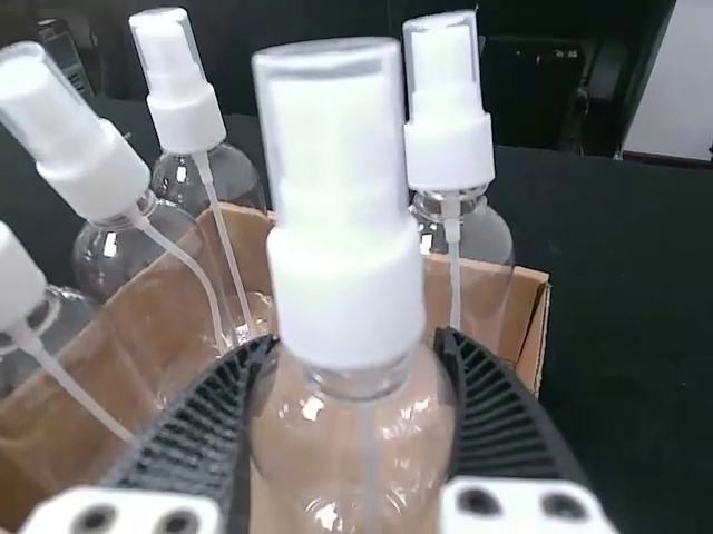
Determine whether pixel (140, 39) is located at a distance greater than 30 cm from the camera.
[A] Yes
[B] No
B

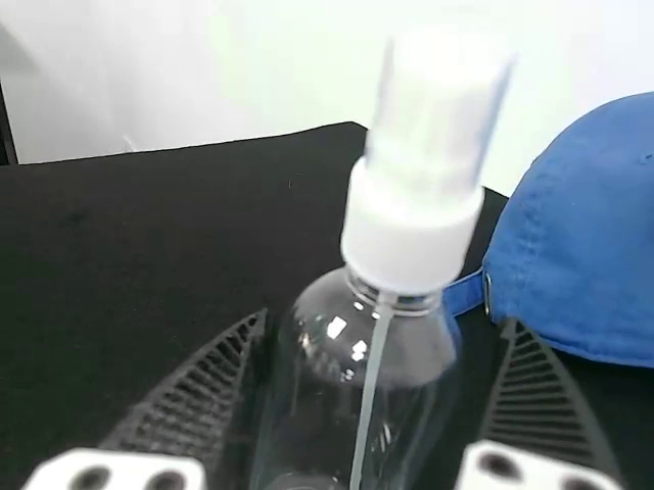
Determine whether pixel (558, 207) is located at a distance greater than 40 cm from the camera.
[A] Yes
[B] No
B

